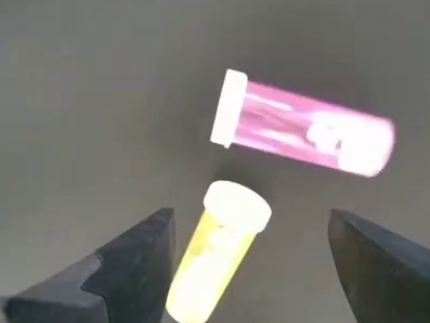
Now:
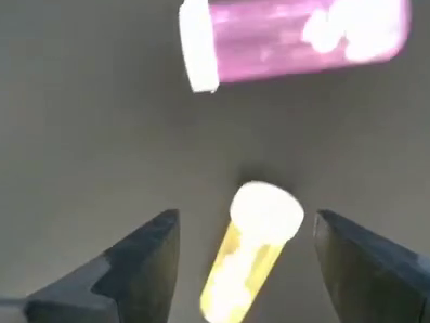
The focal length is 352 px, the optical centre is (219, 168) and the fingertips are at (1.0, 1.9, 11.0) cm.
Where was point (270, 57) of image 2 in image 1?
[279, 141]
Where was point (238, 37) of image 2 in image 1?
[260, 115]
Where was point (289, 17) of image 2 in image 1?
[302, 117]
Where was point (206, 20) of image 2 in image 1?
[240, 94]
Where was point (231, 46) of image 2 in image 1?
[252, 119]
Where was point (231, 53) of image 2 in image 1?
[250, 125]
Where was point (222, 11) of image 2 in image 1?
[255, 92]
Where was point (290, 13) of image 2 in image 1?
[303, 114]
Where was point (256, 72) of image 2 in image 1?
[264, 148]
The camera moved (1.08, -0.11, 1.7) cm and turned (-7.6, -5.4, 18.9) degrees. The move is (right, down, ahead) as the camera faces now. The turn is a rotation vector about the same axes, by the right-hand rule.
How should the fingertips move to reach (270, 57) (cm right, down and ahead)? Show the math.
Same point in image 1: (279, 141)
Lens distortion: small
Without the rotation = (279, 141) rotated by (7.6, 5.4, -18.9) degrees = (295, 69)
Shift in x = 295 - 270 = 25 px
Pixels from centre = 295 - 219 = 76 px
Depth = (focal length * move right - pixels from centre * move ahead) / shift = (352 * 1.08 - 76 * 1.7) / 25 = (380.16 - 129.2) / 25 = 250.96 / 25 = 10.0 cm
Right of the camera = (x - centre x) * depth / focal length = (270 - 219) * 10.0 / 352 = 1.4 cm
Down from the camera = (y - centre y) * depth / focal length = (57 - 168) * 10.0 / 352 = -3.2 cm
From the fingertips = (right, down, depth) - fingertips = (1.4, -3.2, 10.0) - (1.0, 1.9, 11.0) = (0.4, -5.1, -1.0) cm
Is that point where the fingertips would close? no
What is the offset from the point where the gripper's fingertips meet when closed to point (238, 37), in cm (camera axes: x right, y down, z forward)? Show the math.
Same point in image 1: (260, 115)
Lens distortion: small
Without the rotation = (260, 115) rotated by (7.6, 5.4, -18.9) degrees = (267, 49)
Shift in x = 267 - 238 = 29 px
Pixels from centre = 267 - 219 = 48 px
Depth = (focal length * move right - pixels from centre * move ahead) / shift = (352 * 1.08 - 48 * 1.7) / 29 = (380.16 - 81.6) / 29 = 298.56 / 29 = 10.3 cm
Right of the camera = (x - centre x) * depth / focal length = (238 - 219) * 10.3 / 352 = 0.6 cm
Down from the camera = (y - centre y) * depth / focal length = (37 - 168) * 10.3 / 352 = -3.8 cm
From the fingertips = (right, down, depth) - fingertips = (0.6, -3.8, 10.3) - (1.0, 1.9, 11.0) = (-0.4, -5.7, -0.7) cm
Is that point where the fingertips would close? no
